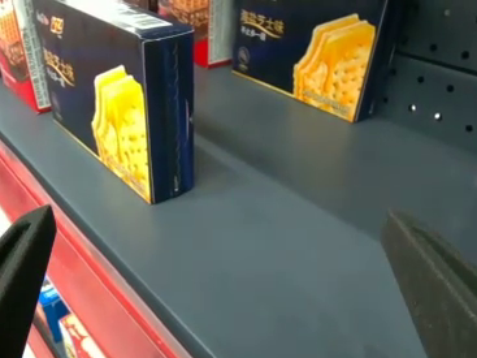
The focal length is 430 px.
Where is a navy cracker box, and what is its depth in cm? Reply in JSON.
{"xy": [315, 44], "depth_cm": 39.4}
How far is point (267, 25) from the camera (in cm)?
42.2
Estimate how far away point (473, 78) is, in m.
0.345
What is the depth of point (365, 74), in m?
0.375
